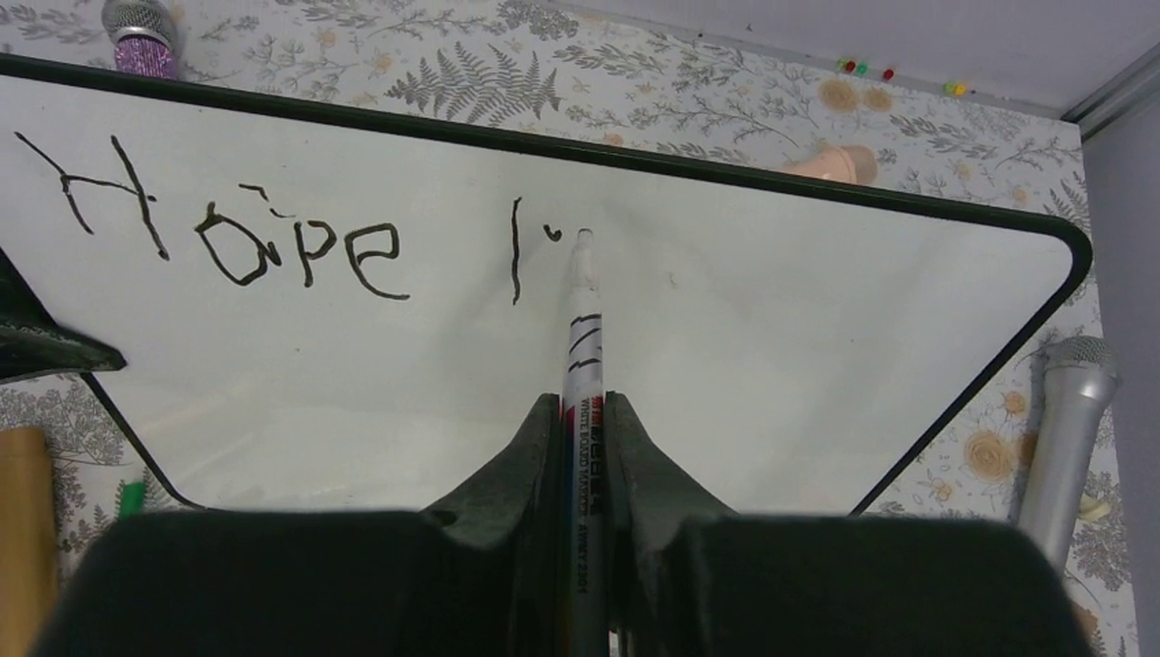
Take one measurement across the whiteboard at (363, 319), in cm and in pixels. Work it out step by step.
True size ≈ 40.7 cm
Opposite edges: (16, 269), (953, 406)
Apparent size = √((953 − 16)² + (406 − 269)²) = 947 px
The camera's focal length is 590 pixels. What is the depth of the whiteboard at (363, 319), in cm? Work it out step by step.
Depth = focal length × true size / apparent size = 590 × 40.7 / 947 = 25.4 cm
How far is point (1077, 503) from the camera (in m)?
0.43
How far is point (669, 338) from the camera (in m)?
0.25
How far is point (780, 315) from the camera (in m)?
0.23
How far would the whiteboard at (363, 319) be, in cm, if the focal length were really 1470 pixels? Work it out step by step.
Depth = focal length × true size / apparent size = 1470 × 40.7 / 947 = 63.2 cm
